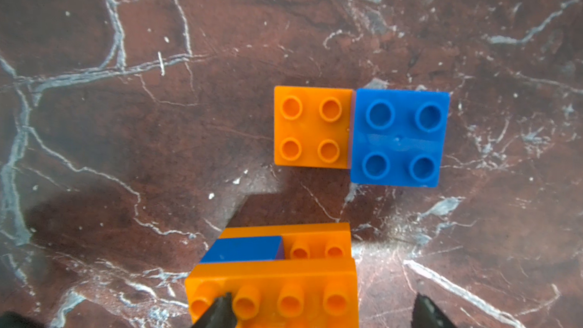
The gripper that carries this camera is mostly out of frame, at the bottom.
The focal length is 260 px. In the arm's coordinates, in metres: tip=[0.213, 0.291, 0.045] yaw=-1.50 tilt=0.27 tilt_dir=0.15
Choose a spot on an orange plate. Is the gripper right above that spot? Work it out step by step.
Orange plate: pixel (295, 299)
Spot straight below the gripper: (322, 309)
Error right in the image: about -0.011 m
Error up in the image: about 0.005 m
Image right, in the arm's axes = (cos(yaw), sin(yaw)) = (cos(-1.50), sin(-1.50)) = (0.071, -0.997)
Image up, in the arm's axes = (-sin(yaw), cos(yaw)) = (0.997, 0.071)
Move = error right * image right + error up * image up = -0.011 * (0.071, -0.997) + 0.005 * (0.997, 0.071) = (0.004, 0.011) m
Target = tip + move = (0.213, 0.291) + (0.004, 0.011) = (0.217, 0.302) m
Distance to move = sqrt(0.004^2 + 0.011^2) = 0.012 m
Lined up (within 0.02 m)? 0.012 < 0.02, so yes
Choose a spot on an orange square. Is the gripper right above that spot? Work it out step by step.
Orange square: pixel (310, 110)
Spot straight below the gripper: (322, 309)
Error right in the image: about -0.006 m
Error up in the image: about 0.067 m
Image right, in the arm's axes = (cos(yaw), sin(yaw)) = (cos(-1.50), sin(-1.50)) = (0.071, -0.997)
Image up, in the arm's axes = (-sin(yaw), cos(yaw)) = (0.997, 0.071)
Move = error right * image right + error up * image up = -0.006 * (0.071, -0.997) + 0.067 * (0.997, 0.071) = (0.066, 0.011) m
Target = tip + move = (0.213, 0.291) + (0.066, 0.011) = (0.279, 0.302) m
Distance to move = sqrt(0.066^2 + 0.011^2) = 0.067 m
Lined up (within 0.02 m)? 0.067 >= 0.02, so no
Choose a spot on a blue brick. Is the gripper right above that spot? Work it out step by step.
Blue brick: pixel (400, 120)
Spot straight below the gripper: (322, 309)
Error right in the image: about 0.026 m
Error up in the image: about 0.064 m
Image right, in the arm's axes = (cos(yaw), sin(yaw)) = (cos(-1.50), sin(-1.50)) = (0.071, -0.997)
Image up, in the arm's axes = (-sin(yaw), cos(yaw)) = (0.997, 0.071)
Move = error right * image right + error up * image up = 0.026 * (0.071, -0.997) + 0.064 * (0.997, 0.071) = (0.066, -0.021) m
Target = tip + move = (0.213, 0.291) + (0.066, -0.021) = (0.279, 0.270) m
Distance to move = sqrt(0.066^2 + (-0.021)^2) = 0.069 m
Lined up (within 0.02 m)? 0.069 >= 0.02, so no
